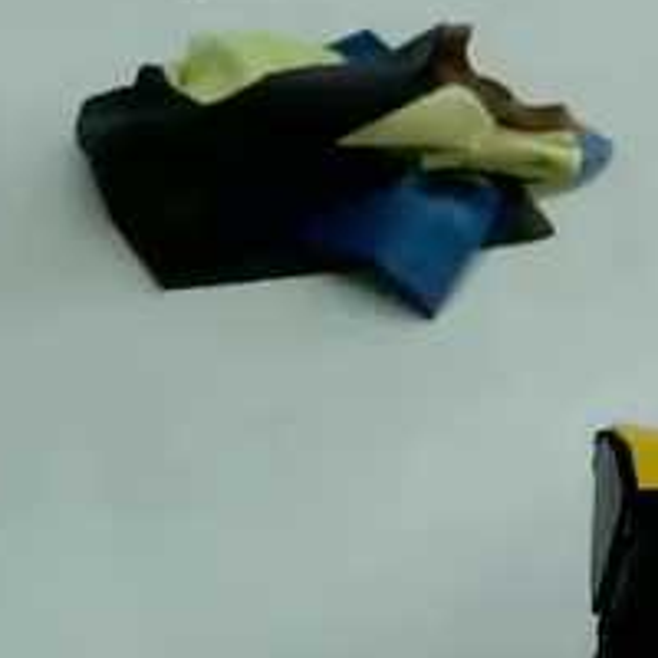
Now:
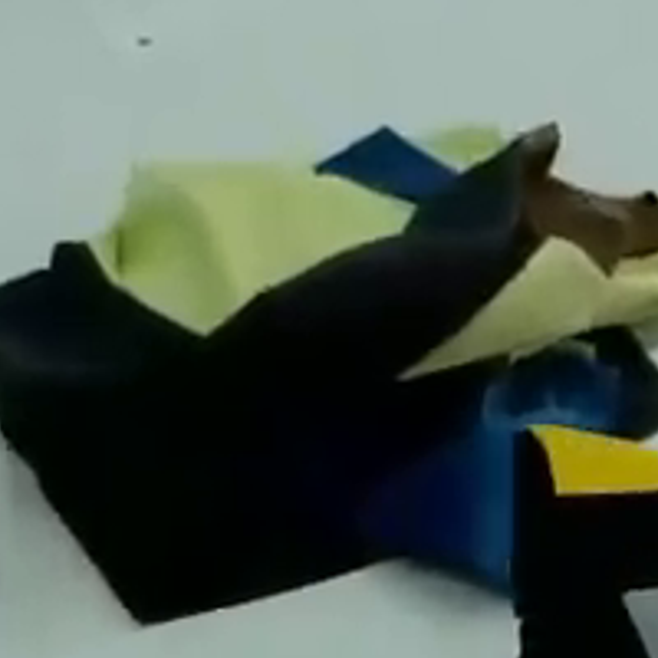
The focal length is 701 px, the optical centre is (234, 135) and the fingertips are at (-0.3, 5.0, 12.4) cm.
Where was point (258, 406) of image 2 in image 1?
[250, 145]
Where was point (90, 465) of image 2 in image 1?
[140, 179]
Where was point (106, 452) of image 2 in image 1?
[152, 169]
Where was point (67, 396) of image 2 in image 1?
[126, 130]
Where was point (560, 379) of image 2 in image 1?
[458, 187]
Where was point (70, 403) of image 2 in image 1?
[128, 134]
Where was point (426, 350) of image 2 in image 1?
[353, 128]
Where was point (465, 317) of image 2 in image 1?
[381, 113]
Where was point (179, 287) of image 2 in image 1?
[211, 88]
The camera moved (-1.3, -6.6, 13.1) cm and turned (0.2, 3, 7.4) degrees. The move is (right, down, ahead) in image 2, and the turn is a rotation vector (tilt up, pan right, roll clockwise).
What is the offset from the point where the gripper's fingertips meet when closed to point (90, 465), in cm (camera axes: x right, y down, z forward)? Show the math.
Match in image 1: (140, 179)
Lens distortion: too large to triangulate
Depth ≈ 18.0 cm
Right of the camera ≈ -4.1 cm
Down from the camera ≈ 9.4 cm
From the fingertips = (right, down, depth) − fingertips = (-4.1, 9.4, 18.0) − (-0.3, 5.0, 12.4) = (-3.8, 4.4, 5.6) cm
If I closed now, would that point be between the fingertips? no
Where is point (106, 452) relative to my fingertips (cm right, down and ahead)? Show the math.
Match in image 1: (152, 169)
Lens distortion: too large to triangulate
Depth ≈ 17.9 cm
Right of the camera ≈ -3.5 cm
Down from the camera ≈ 8.8 cm
From the fingertips = (right, down, depth) − fingertips = (-3.5, 8.8, 17.9) − (-0.3, 5.0, 12.4) = (-3.2, 3.8, 5.5) cm
If I closed now, would that point be between the fingertips? no
